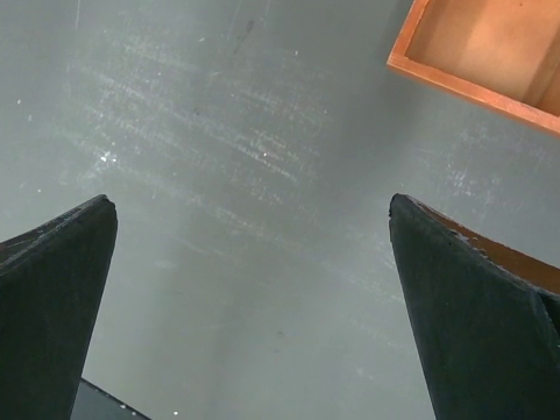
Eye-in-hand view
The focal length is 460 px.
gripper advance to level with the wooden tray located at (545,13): 14 cm
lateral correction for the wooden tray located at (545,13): right
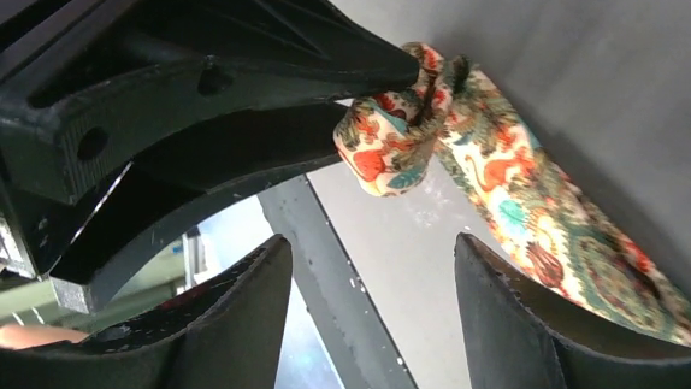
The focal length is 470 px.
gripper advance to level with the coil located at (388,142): 3 cm
